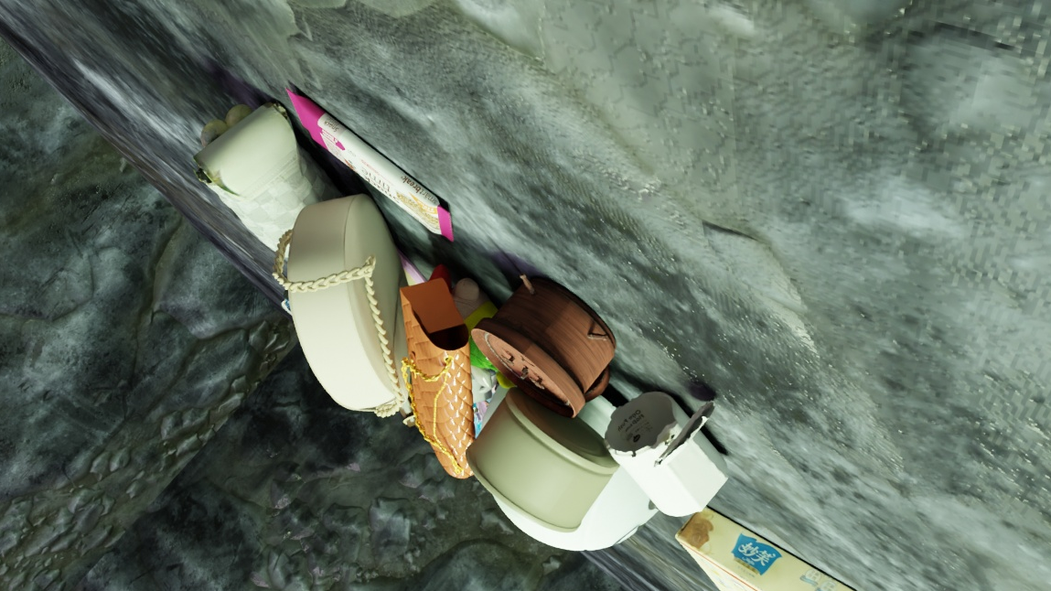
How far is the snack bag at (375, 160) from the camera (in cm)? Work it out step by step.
Edges: (291, 102), (452, 228)
Real size ≈ 19.1 cm
Size in pixels = √((452 - 291)² + (228 - 102)²) = 204 px
Focal length ≈ 840 px
Distance = focal length · real size / size in pixels = 840 · 19.1 / 204 = 78.6 cm
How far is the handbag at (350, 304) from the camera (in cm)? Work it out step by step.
Edges: (313, 204), (392, 412)
Real size ≈ 23.6 cm
Size in pixels = √((392 - 313)² + (412 - 204)²) = 222 px
Distance = focal length · real size / size in pixels = 840 · 23.6 / 222 = 89.3 cm
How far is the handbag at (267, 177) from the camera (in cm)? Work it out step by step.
Edges: (205, 125), (292, 228)
Real size ≈ 14.9 cm
Size in pixels = √((292 - 205)² + (228 - 125)²) = 135 px
Distance = focal length · real size / size in pixels = 840 · 14.9 / 135 = 92.7 cm
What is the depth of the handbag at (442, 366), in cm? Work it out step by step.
Edges: (433, 278), (447, 473)
Real size ≈ 19.2 cm
Size in pixels = √((447 - 433)² + (473 - 278)²) = 196 px
Distance = focal length · real size / size in pixels = 840 · 19.2 / 196 = 82.3 cm
